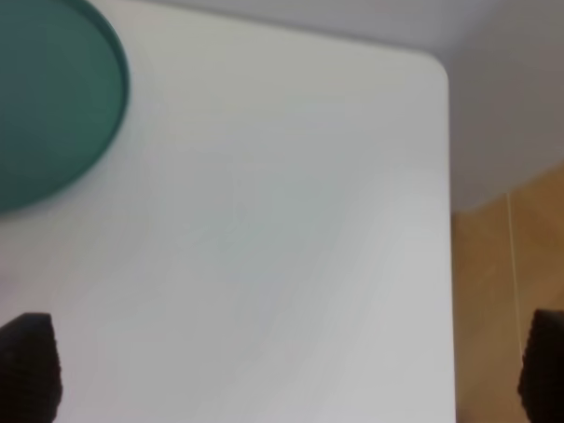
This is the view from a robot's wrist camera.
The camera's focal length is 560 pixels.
Question: Camera distance of pixel (176, 348)? Measure in cm.
Answer: 41.8cm

Question: i need the depth for pixel (32, 196)
Measure in cm.
Answer: 43.0cm

Question: Depth-wise, which is further back, pixel (523, 334) or pixel (421, 155)?
Answer: pixel (523, 334)

Question: Which of these is closer to the viewer: pixel (444, 5) or pixel (459, 98)?
Answer: pixel (444, 5)

Question: How far does pixel (220, 209) lie from the point of view of this shot? Measure in cm.
Answer: 46.2cm

